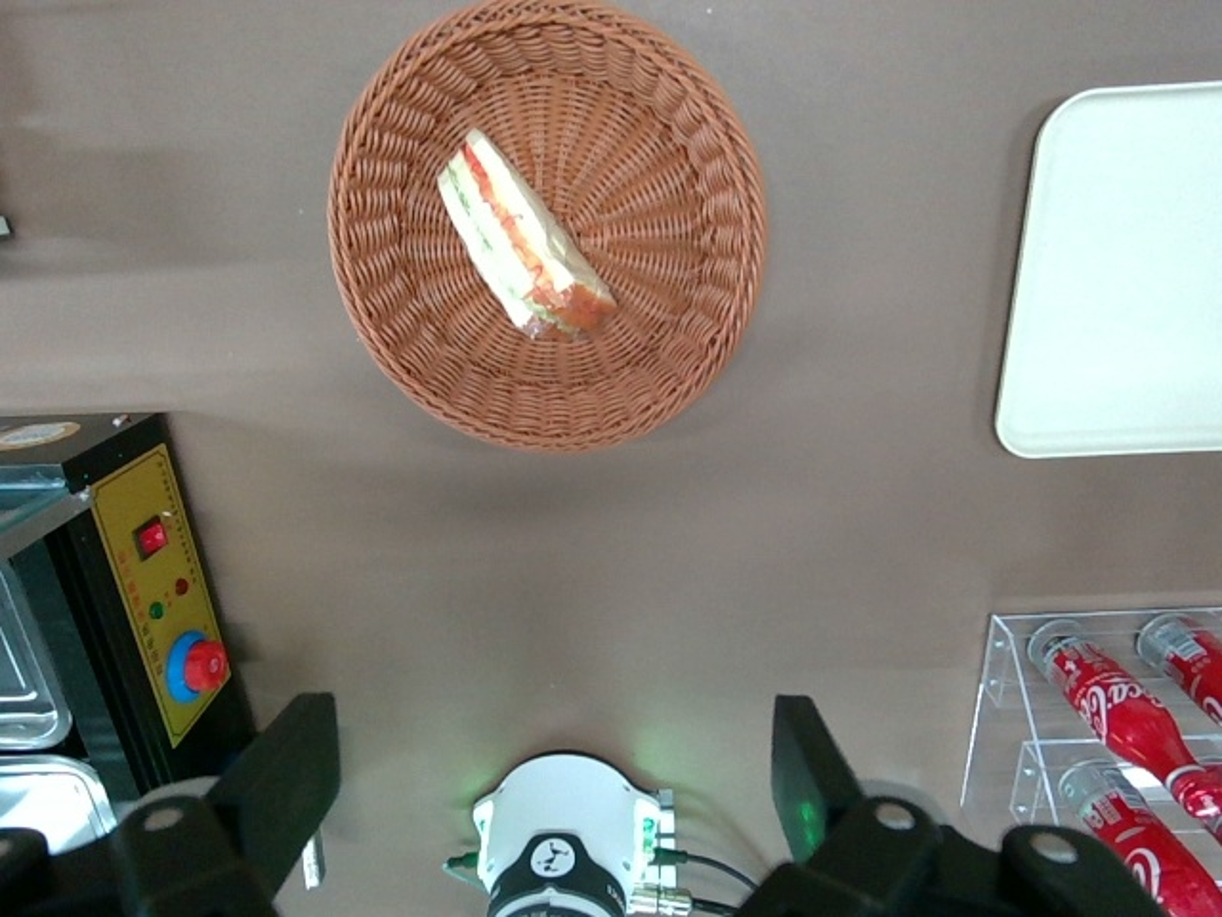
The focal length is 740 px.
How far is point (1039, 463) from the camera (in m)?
0.603
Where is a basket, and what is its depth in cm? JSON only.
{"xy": [657, 344], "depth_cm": 55.7}
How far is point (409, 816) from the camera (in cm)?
76.8
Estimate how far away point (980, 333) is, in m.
0.563
